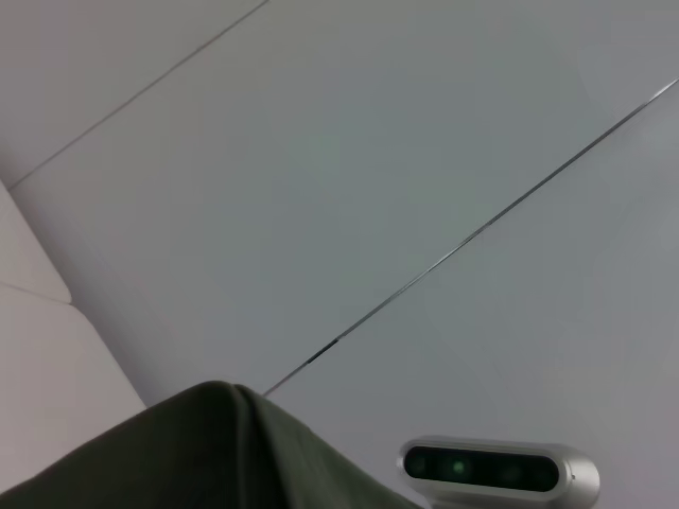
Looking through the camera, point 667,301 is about 71 cm away.
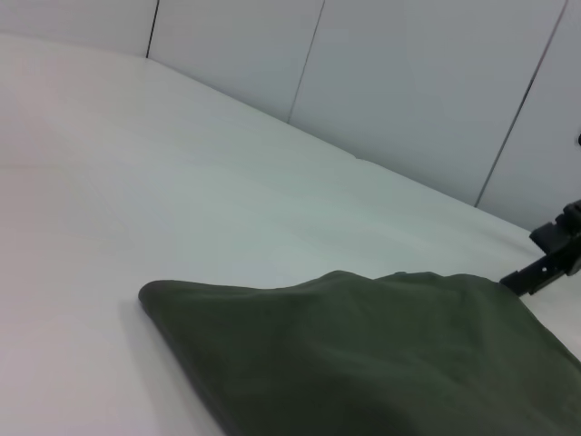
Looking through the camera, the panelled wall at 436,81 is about 93 cm away.
